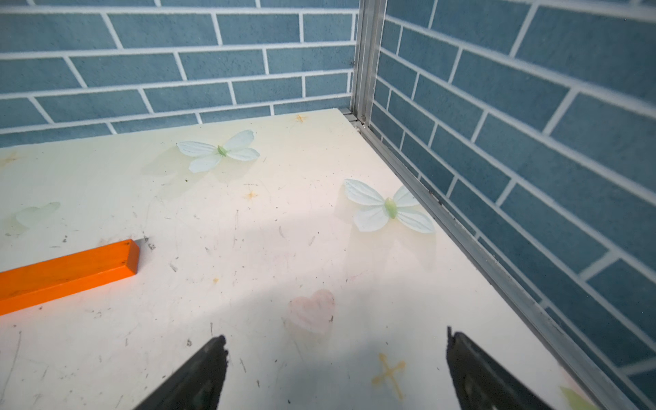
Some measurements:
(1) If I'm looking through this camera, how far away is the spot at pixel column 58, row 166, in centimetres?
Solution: Looks like 28.7 cm.
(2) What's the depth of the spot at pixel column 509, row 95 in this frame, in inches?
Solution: Roughly 8.8 in.
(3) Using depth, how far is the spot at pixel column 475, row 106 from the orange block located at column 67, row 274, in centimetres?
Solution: ~40.6 cm
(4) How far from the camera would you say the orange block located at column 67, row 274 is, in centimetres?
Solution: Depth: 17.8 cm.
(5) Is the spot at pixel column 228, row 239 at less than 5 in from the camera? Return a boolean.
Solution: False
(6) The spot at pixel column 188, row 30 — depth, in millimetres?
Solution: Around 323 mm.
